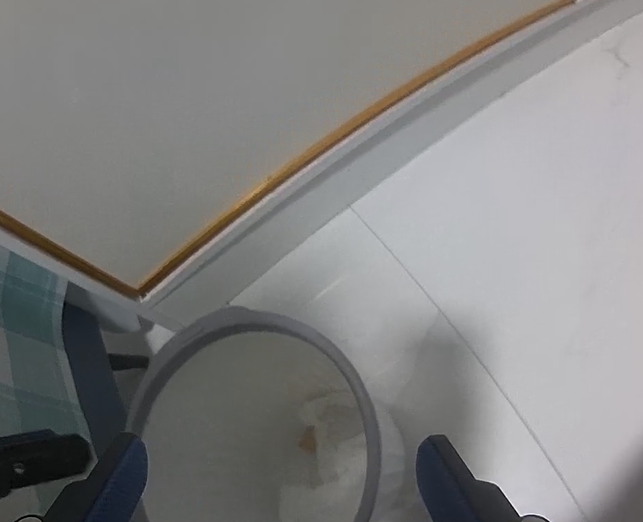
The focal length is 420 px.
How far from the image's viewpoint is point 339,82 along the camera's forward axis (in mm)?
422

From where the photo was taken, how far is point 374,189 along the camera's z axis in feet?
1.888

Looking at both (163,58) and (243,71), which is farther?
(243,71)

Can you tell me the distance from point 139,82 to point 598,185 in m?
0.535

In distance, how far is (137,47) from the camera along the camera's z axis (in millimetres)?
287

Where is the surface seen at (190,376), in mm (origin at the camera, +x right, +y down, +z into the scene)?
(-101, 88, 308)

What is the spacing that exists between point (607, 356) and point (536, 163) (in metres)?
0.264

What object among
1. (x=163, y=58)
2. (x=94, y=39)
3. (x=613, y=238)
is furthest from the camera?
(x=613, y=238)

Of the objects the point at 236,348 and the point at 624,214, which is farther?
the point at 624,214

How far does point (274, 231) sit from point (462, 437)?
1.079 ft

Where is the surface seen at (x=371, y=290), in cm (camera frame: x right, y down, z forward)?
(6.1, 3.5, 51.3)

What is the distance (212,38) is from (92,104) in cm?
11.4

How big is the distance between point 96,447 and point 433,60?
0.557 metres

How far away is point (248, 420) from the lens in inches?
15.80

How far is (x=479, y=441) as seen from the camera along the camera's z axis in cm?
39.4

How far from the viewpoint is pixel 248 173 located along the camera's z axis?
0.449 metres

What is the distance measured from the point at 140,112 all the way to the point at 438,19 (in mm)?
334

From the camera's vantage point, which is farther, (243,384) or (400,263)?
(400,263)

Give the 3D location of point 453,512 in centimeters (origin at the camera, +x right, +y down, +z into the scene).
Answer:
(3.1, 5.5, 8.0)

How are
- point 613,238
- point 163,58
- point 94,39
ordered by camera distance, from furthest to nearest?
point 613,238 → point 163,58 → point 94,39

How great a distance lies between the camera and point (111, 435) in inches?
14.40

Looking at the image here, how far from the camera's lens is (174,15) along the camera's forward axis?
28.5 cm

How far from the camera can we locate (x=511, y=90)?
573 millimetres
